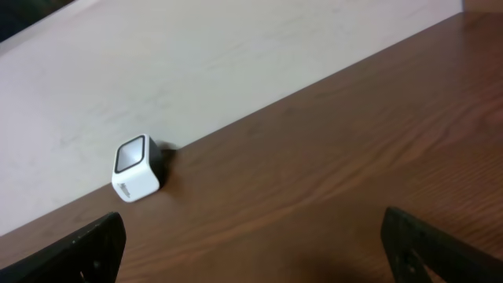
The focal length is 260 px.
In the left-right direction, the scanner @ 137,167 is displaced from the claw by 0.22 metres to the left.
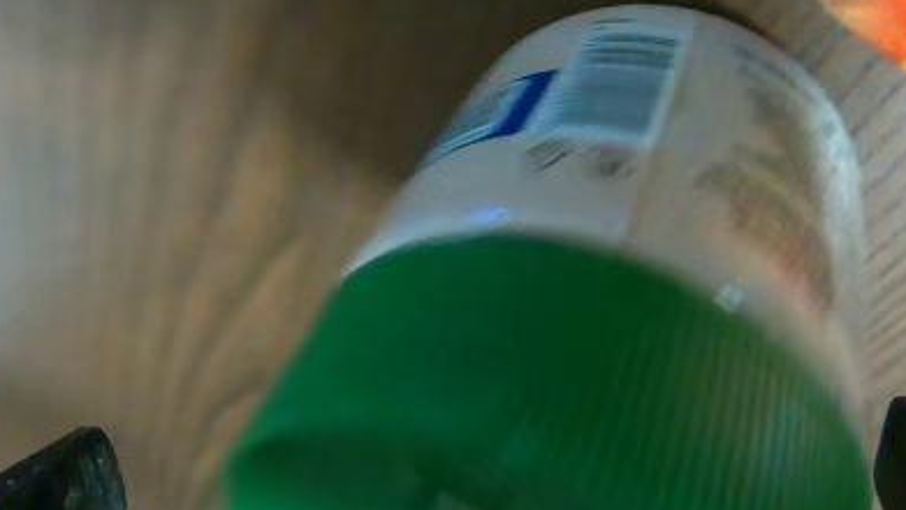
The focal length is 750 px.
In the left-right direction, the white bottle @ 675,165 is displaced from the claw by 0.02 metres to the right.
